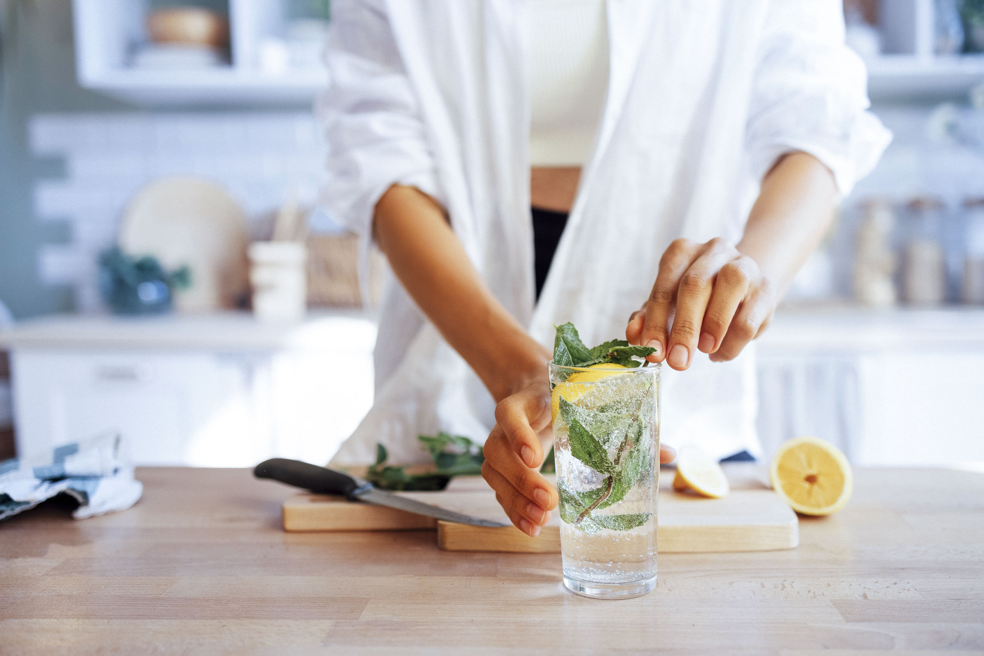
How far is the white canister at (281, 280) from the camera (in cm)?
247.9
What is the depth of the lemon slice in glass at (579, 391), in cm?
60.5
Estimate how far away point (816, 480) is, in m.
0.850
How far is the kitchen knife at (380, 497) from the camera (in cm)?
85.1
